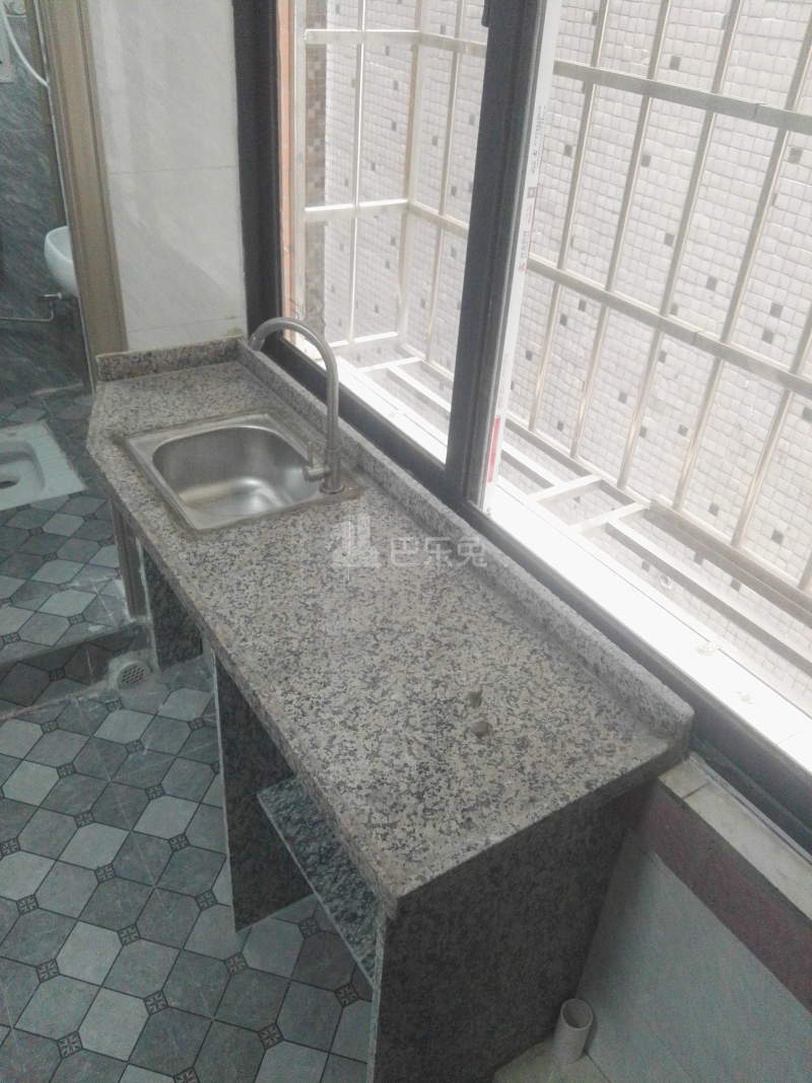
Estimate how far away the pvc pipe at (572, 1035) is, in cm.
142.8
